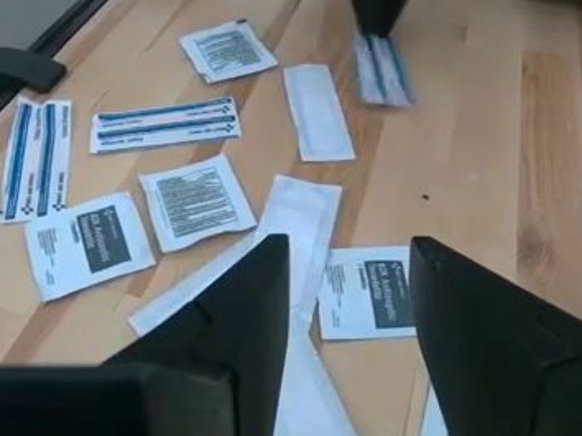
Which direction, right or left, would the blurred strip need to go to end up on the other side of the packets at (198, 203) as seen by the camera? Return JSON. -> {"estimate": "left"}
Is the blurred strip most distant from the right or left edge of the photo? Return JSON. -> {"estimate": "left"}
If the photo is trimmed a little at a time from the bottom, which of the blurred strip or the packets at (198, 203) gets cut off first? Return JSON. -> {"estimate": "the packets"}
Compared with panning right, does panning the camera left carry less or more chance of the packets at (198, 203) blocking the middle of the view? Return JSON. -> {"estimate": "more"}
